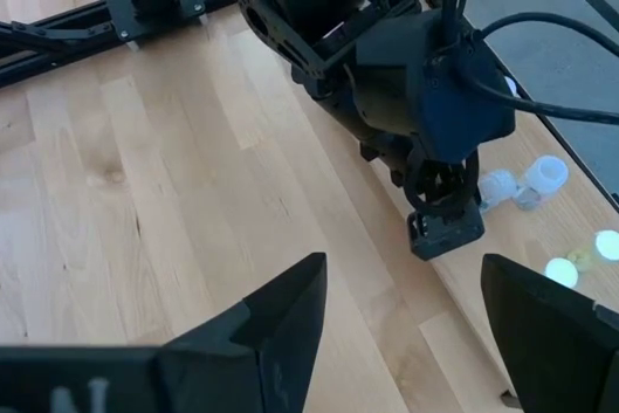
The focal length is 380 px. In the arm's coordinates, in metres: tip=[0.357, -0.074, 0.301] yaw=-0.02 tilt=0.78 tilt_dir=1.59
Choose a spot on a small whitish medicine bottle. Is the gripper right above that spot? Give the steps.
Small whitish medicine bottle: pixel (545, 176)
Where the gripper would land: (386, 345)
Error right in the image: about 0.147 m
Error up in the image: about 0.138 m
Image right, in the arm's axes = (cos(yaw), sin(yaw)) = (cos(-0.02), sin(-0.02)) = (1.000, -0.020)
Image up, in the arm's axes = (-sin(yaw), cos(yaw)) = (0.020, 1.000)
Move = error right * image right + error up * image up = 0.147 * (1.000, -0.020) + 0.138 * (0.020, 1.000) = (0.150, 0.135) m
Goal = tip + move = (0.357, -0.074) + (0.150, 0.135) = (0.507, 0.061) m
Length of the move = sqrt(0.150^2 + 0.135^2) = 0.202 m
Lined up (within 0.02 m)? 0.202 >= 0.02, so no
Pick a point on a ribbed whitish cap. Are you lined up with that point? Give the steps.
Ribbed whitish cap: pixel (610, 243)
Where the gripper would land: (386, 345)
Error right in the image: about 0.194 m
Error up in the image: about 0.075 m
Image right, in the arm's axes = (cos(yaw), sin(yaw)) = (cos(-0.02), sin(-0.02)) = (1.000, -0.020)
Image up, in the arm's axes = (-sin(yaw), cos(yaw)) = (0.020, 1.000)
Move = error right * image right + error up * image up = 0.194 * (1.000, -0.020) + 0.075 * (0.020, 1.000) = (0.196, 0.071) m
Goal = tip + move = (0.357, -0.074) + (0.196, 0.071) = (0.553, -0.003) m
Length of the move = sqrt(0.196^2 + 0.071^2) = 0.208 m
Lined up (within 0.02 m)? 0.208 >= 0.02, so no
